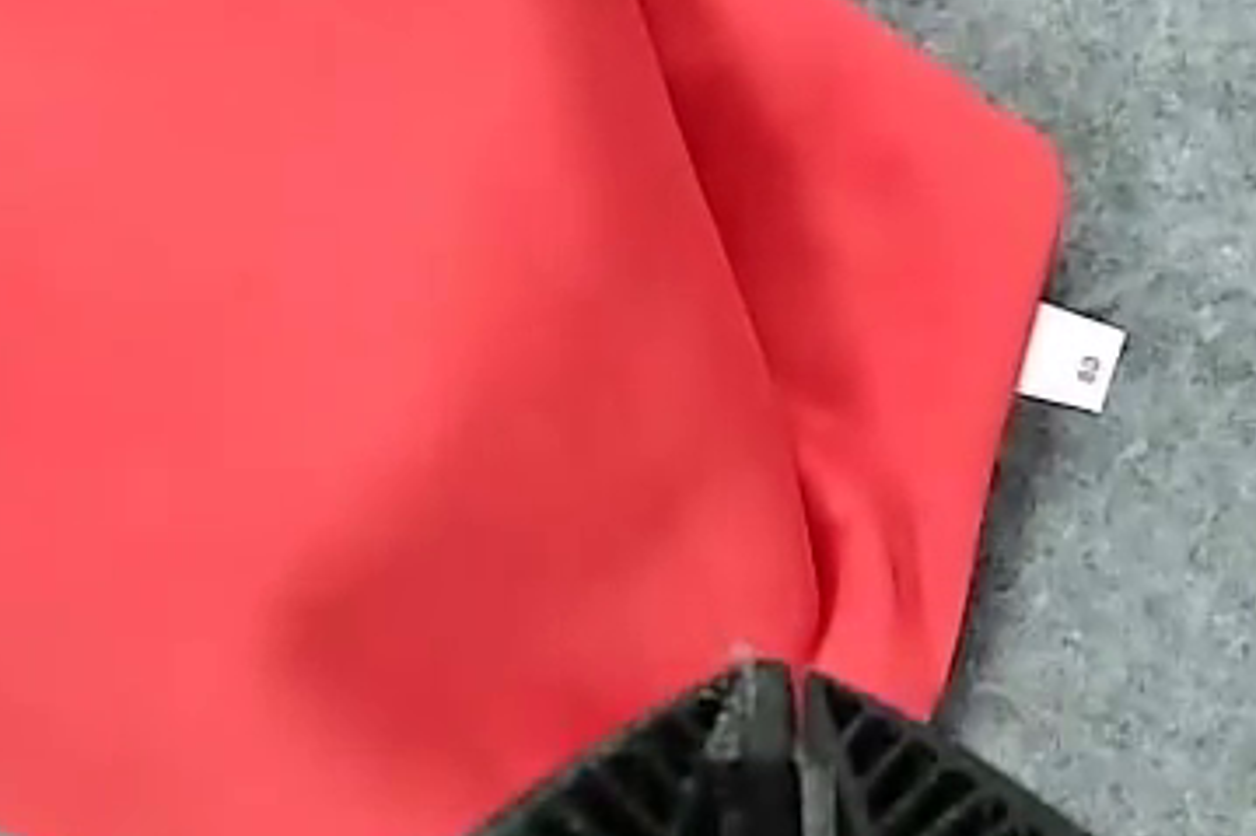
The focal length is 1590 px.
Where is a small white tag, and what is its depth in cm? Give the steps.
Location: (1072, 362)
Opposite edges: (1027, 347), (1114, 371)
Span in pixels = √((1114 - 1027)² + (371 - 347)²) = 90 px
Actual span ≈ 1.5 cm
Distance = focal length · actual span / span in pixels = 1590 · 1.5 / 90 = 26.5 cm
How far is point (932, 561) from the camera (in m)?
0.260
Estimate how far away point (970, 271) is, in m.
0.251
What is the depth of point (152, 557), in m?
0.196
